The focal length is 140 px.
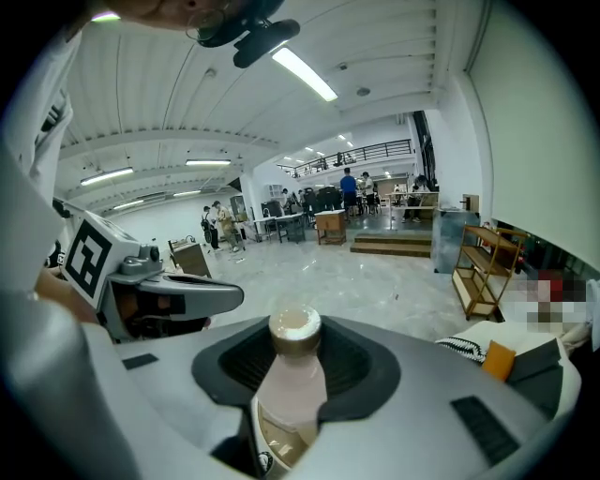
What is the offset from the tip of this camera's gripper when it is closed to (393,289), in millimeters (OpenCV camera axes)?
(1032, 442, 1259)

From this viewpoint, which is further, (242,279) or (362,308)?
(242,279)

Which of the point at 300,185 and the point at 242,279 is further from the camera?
the point at 300,185

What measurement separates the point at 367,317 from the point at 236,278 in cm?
202.6

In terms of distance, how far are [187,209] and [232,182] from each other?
2086 millimetres

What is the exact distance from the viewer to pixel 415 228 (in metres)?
2.460

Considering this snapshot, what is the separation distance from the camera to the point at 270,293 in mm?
1720

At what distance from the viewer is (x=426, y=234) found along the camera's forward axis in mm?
2127

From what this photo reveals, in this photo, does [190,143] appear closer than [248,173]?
Yes

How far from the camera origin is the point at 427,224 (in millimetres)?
2508

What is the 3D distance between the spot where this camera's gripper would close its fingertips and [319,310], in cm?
136.0

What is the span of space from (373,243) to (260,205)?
3.814 meters

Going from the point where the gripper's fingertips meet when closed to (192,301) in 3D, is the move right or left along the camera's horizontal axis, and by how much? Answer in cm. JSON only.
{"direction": "left", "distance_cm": 9.2}

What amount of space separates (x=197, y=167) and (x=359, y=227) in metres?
4.699

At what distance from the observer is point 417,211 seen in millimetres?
2862

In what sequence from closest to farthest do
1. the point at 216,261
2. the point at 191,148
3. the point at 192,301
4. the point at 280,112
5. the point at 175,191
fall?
1. the point at 192,301
2. the point at 280,112
3. the point at 191,148
4. the point at 216,261
5. the point at 175,191

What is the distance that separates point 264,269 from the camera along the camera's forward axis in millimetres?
2475

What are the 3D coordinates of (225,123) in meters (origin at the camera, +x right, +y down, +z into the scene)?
(-1.377, -2.225, 1.942)

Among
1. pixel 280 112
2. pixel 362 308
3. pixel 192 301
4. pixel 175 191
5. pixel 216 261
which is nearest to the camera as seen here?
pixel 192 301

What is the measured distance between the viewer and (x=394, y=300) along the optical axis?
47.55 inches

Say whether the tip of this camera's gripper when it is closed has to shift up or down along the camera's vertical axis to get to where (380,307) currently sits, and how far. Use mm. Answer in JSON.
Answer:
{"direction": "down", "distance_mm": 543}

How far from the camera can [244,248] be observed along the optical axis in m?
4.042

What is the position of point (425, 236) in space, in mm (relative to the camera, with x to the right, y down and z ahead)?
(2271, -142, 2090)

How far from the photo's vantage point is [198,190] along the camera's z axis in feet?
15.415

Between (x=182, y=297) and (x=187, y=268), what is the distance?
2442 millimetres

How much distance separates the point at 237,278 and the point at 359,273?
1.923 meters

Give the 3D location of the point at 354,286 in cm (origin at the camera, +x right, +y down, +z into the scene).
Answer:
(64.5, 49.9, 158.5)
